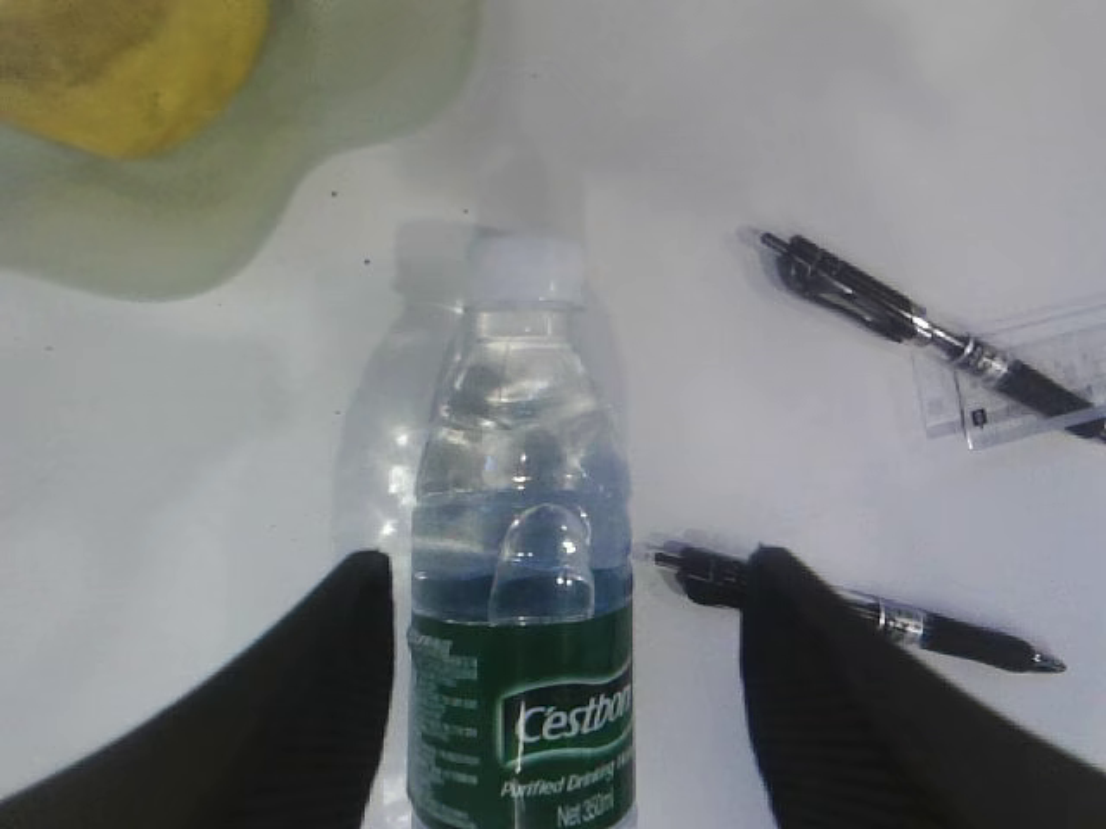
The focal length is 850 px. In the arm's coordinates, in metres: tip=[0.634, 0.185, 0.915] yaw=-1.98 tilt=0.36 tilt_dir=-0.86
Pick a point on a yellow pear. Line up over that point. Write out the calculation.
Yellow pear: pixel (116, 78)
Going straight down, the gripper lands at: (506, 499)
Offset right in the picture ~ -0.086 m
Offset up in the picture ~ 0.096 m
Picture right, in the arm's axes = (cos(yaw), sin(yaw)) = (cos(-1.98), sin(-1.98)) = (-0.398, -0.917)
Picture up, in the arm's axes = (-sin(yaw), cos(yaw)) = (0.917, -0.398)
Move = offset right * picture right + offset up * picture up = -0.086 * (-0.398, -0.917) + 0.096 * (0.917, -0.398) = (0.122, 0.041) m
New position = tip + move = (0.634, 0.185) + (0.122, 0.041) = (0.756, 0.226) m
Length of the move = sqrt(0.122**2 + 0.041**2) = 0.129 m
Lined up before the move (within 0.02 m)? 0.129 >= 0.02, so no
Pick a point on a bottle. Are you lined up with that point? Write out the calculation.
Bottle: pixel (521, 729)
Going straight down, the gripper lands at: (506, 499)
Offset right in the picture ~ 0.003 m
Offset up in the picture ~ -0.053 m
Picture right, in the arm's axes = (cos(yaw), sin(yaw)) = (cos(-1.98), sin(-1.98)) = (-0.398, -0.917)
Picture up, in the arm's axes = (-sin(yaw), cos(yaw)) = (0.917, -0.398)
Move = offset right * picture right + offset up * picture up = 0.003 * (-0.398, -0.917) + (-0.053) * (0.917, -0.398) = (-0.050, 0.018) m
New position = tip + move = (0.634, 0.185) + (-0.050, 0.018) = (0.584, 0.203) m
Length of the move = sqrt((-0.050)**2 + 0.018**2) = 0.053 m
Lined up (within 0.02 m)? 0.053 >= 0.02, so no
